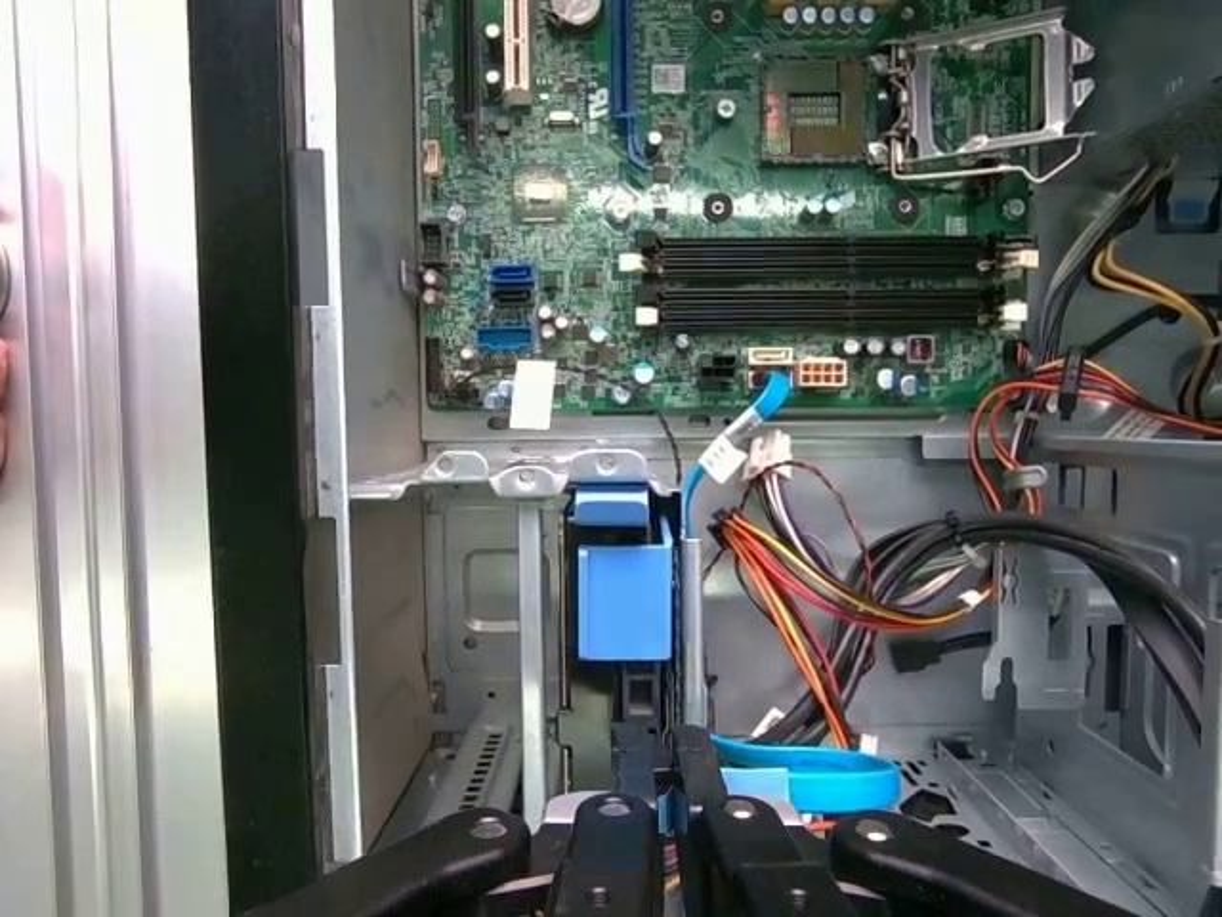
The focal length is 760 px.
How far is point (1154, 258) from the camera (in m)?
0.311
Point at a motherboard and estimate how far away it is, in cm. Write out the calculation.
Location: (669, 214)
Edges: (421, 206), (1026, 206)
Apparent size = 1026 - 421 = 605 px
Real size ≈ 24.3 cm
Depth = focal length · real size / apparent size = 760 · 24.3 / 605 = 30.5 cm
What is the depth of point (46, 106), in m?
0.322
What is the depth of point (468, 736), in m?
0.314
